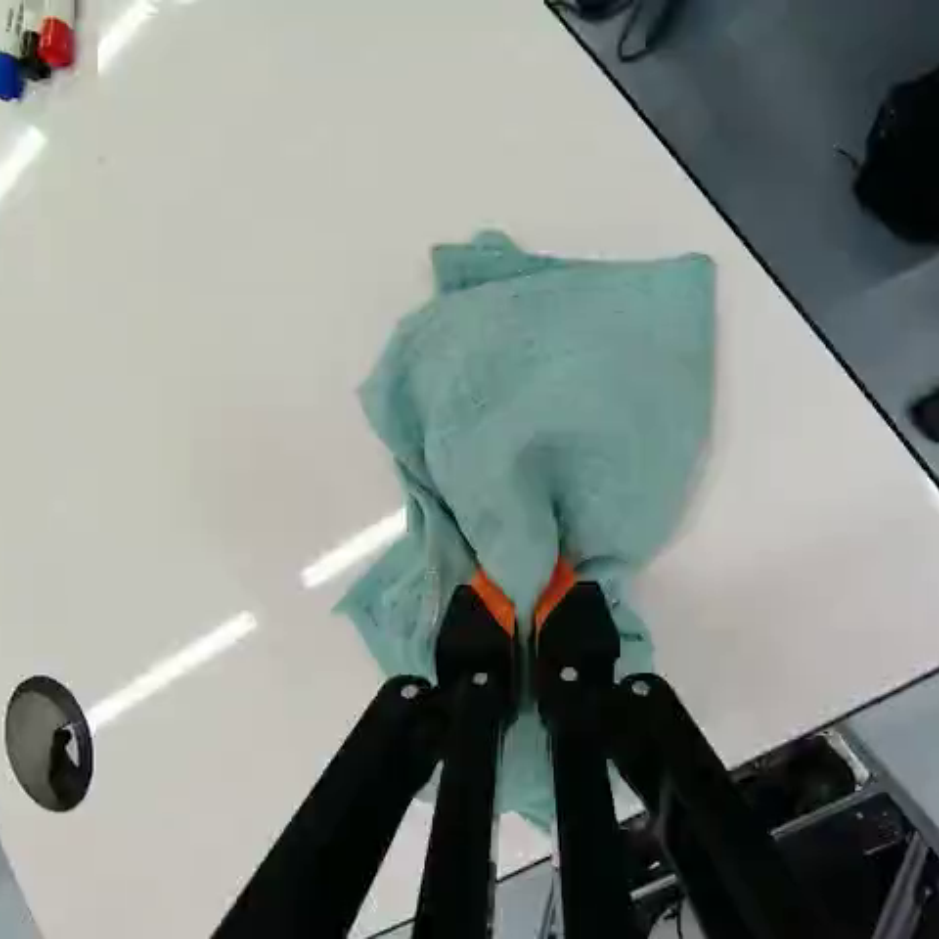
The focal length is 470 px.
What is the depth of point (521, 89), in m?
0.224
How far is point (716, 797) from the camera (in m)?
0.096
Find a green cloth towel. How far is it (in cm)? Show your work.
Position in the image: (538, 400)
Opposite edges: (390, 448), (692, 478)
Apparent span = √((692 − 390)² + (478 − 448)²) = 303 px
Actual span ≈ 12.4 cm
Depth = focal length × actual span ÷ apparent span = 470 × 12.4 ÷ 303 = 19.2 cm
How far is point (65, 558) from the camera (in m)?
0.298
